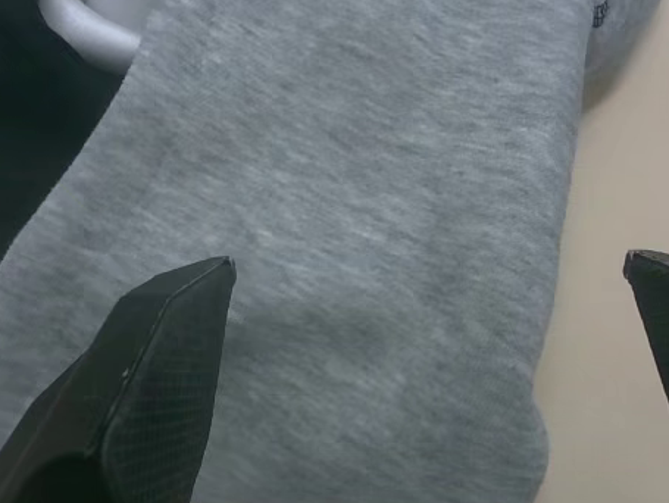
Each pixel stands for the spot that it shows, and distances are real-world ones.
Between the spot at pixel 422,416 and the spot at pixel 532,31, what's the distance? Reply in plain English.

About 10.7 centimeters apart.

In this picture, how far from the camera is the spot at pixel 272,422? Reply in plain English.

It's about 12.3 centimeters away.

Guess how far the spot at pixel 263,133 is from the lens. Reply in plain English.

Somewhere near 13.5 centimeters.

